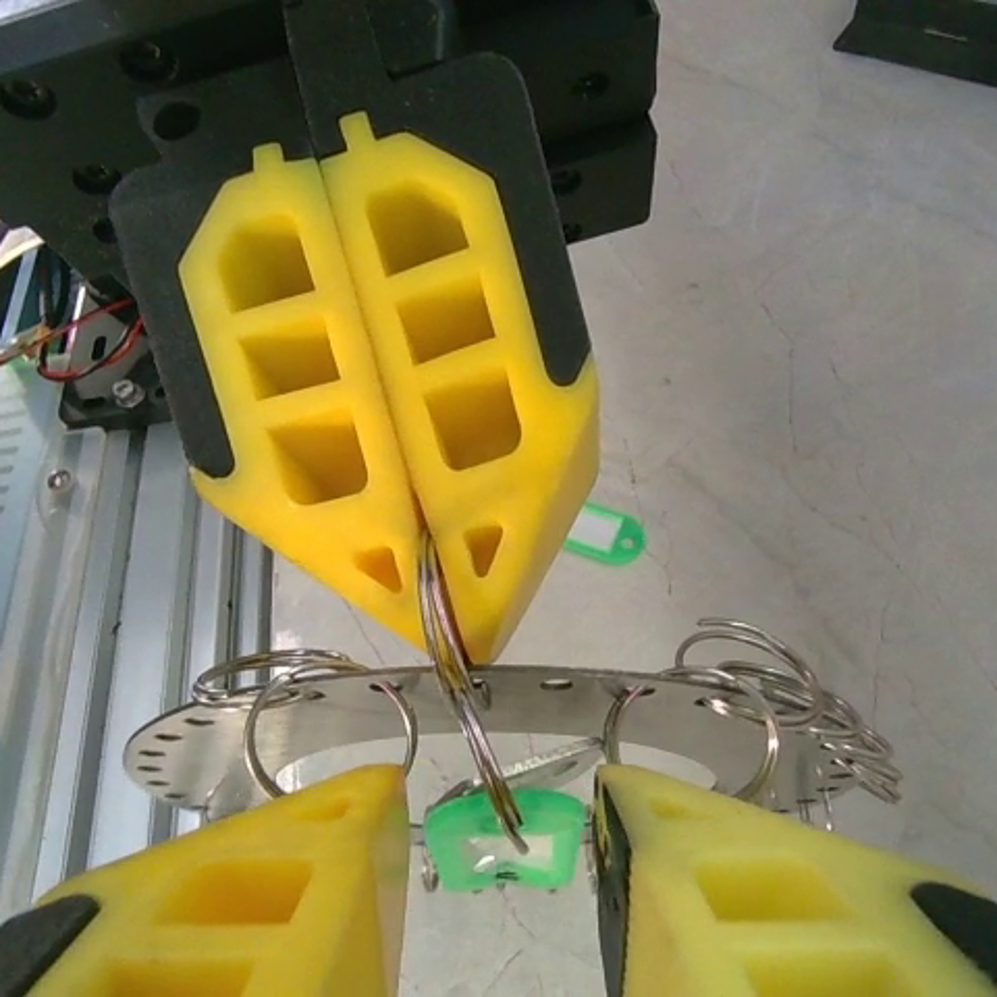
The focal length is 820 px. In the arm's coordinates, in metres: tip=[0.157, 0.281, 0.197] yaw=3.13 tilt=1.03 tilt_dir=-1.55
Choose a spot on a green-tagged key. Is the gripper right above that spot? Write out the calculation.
Green-tagged key: pixel (501, 848)
Going straight down, the gripper lands at: (505, 832)
Gap right in the image ≈ -0.001 m
Gap up in the image ≈ -0.001 m
Image right, in the arm's axes = (cos(yaw), sin(yaw)) = (cos(3.13), sin(3.13)) = (-1.000, 0.012)
Image up, in the arm's axes = (-sin(yaw), cos(yaw)) = (-0.012, -1.000)
Move = gap right · image right + gap up · image up = -0.001 · (-1.000, 0.012) + (-0.001) · (-0.012, -1.000) = (0.001, 0.001) m
New position = tip + move = (0.157, 0.281) + (0.001, 0.001) = (0.158, 0.282) m
Distance to move = √(0.001² + 0.001²) = 0.001 m
Lined up (within 0.02 m)? 0.001 < 0.02, so yes
